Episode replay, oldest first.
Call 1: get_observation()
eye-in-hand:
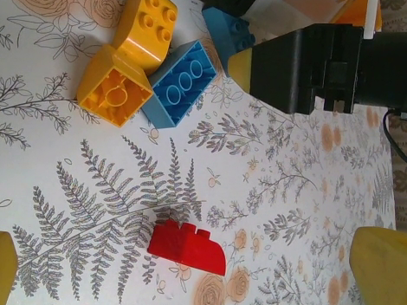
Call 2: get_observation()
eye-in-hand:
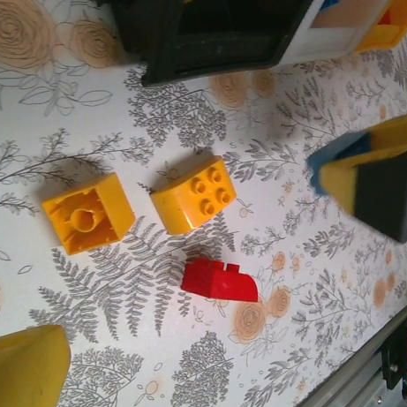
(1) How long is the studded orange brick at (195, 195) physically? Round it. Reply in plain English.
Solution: About 2 in.
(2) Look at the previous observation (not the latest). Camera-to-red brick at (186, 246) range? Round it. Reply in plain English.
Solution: Around 8 in.
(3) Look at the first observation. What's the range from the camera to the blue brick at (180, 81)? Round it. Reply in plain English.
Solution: Its depth is about 9 in.
